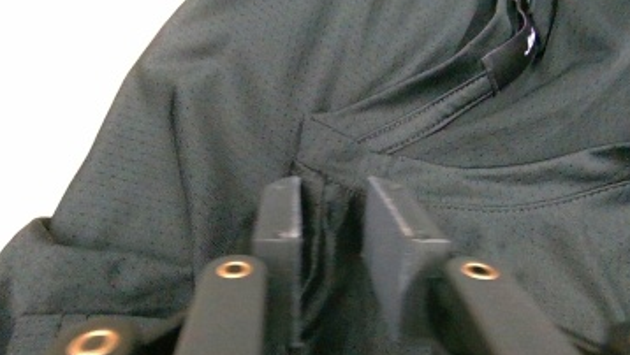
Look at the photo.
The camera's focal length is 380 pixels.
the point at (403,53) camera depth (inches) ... 5.0
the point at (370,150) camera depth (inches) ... 4.4
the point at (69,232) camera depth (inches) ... 3.7
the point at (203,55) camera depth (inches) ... 4.6
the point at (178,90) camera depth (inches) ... 4.3
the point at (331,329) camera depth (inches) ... 3.9
